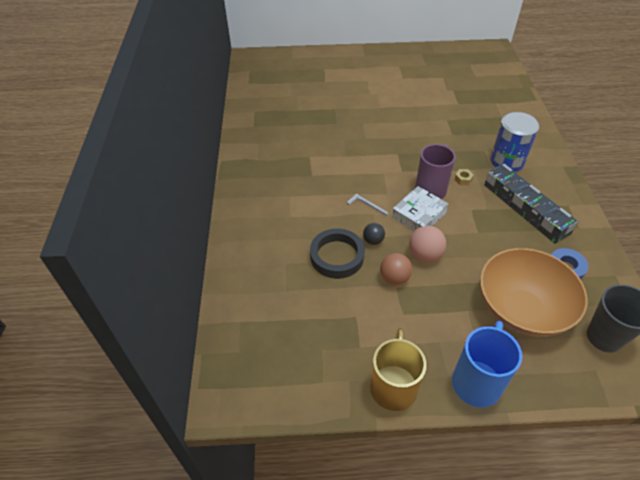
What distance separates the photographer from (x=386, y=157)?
116.1 cm

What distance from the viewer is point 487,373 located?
71.0 centimetres

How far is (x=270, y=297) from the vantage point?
3.022 ft

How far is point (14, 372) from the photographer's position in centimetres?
180.2

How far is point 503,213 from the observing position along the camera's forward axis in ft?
3.435

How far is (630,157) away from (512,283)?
200.1 cm

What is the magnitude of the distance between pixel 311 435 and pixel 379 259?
1.144ft

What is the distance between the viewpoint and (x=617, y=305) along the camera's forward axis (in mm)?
843

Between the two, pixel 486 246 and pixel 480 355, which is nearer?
pixel 480 355

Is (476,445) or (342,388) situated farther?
(476,445)

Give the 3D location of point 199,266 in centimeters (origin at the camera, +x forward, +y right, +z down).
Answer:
(91.6, -21.3, 4.7)

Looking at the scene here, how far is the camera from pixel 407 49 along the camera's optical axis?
1.455 metres

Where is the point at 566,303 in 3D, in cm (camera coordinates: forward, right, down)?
(88.0, 41.8, 10.8)

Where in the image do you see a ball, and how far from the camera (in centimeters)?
(396,269), 89.5 centimeters

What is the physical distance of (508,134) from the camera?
3.462ft

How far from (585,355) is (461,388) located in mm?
230

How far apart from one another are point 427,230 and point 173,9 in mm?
556

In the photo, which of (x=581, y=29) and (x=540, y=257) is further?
(x=581, y=29)
